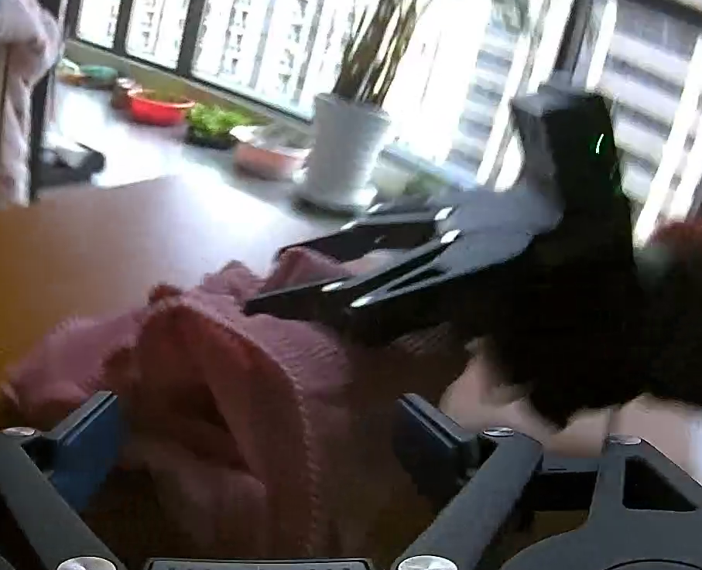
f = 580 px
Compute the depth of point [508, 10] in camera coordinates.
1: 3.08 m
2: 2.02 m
2

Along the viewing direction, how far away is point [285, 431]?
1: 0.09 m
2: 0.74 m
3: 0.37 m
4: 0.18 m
4

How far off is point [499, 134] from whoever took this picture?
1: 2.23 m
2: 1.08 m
1

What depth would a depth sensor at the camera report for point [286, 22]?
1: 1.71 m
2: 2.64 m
2

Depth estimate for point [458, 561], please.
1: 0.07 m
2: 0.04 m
1

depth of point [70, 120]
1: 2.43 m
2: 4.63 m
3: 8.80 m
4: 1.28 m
1

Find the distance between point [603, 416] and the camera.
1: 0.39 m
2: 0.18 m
1

